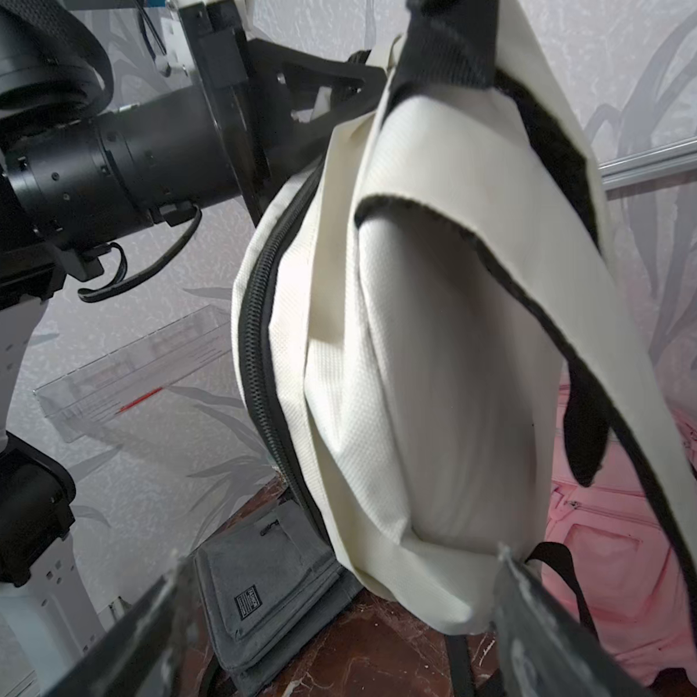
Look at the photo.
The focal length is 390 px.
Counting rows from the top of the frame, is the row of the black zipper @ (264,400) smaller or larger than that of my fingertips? Smaller.
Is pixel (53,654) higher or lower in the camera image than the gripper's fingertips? Lower.
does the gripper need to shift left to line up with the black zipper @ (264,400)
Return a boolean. True
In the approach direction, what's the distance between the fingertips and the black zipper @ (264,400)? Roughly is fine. Approximately 0.05m.
